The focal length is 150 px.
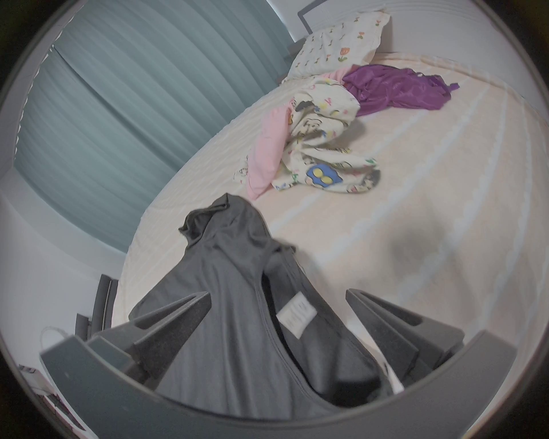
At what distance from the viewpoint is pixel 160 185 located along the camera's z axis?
131.5 centimetres

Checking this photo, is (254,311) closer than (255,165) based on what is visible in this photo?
Yes

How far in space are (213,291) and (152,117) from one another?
1531 mm

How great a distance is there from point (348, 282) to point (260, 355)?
12.0cm

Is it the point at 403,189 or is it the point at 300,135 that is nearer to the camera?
the point at 403,189

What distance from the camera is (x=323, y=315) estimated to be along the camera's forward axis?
0.110m

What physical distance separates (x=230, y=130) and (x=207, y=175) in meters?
0.398

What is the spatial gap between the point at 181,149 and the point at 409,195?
1585 mm

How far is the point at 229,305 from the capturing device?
172 millimetres

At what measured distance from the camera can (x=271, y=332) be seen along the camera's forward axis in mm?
131

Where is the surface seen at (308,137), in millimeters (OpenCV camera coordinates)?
(48, -115, 188)

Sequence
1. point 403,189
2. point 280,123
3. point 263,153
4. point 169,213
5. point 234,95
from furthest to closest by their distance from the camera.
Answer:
point 234,95 → point 169,213 → point 263,153 → point 280,123 → point 403,189

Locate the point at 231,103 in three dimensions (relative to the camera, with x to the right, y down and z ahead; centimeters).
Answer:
(-37.3, -101.9, 106.7)

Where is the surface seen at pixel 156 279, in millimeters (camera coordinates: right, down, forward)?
(-335, 168, 336)

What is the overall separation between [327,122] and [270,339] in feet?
0.870

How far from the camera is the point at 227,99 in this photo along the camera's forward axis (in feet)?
3.397

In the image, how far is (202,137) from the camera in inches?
46.20

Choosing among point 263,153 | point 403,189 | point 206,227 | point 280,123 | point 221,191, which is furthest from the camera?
point 221,191

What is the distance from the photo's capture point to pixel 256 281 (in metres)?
0.162

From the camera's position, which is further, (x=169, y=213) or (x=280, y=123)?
(x=169, y=213)

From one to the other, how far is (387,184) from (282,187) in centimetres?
14.7

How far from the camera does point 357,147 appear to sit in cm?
20.4

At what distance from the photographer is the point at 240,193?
11.82 inches
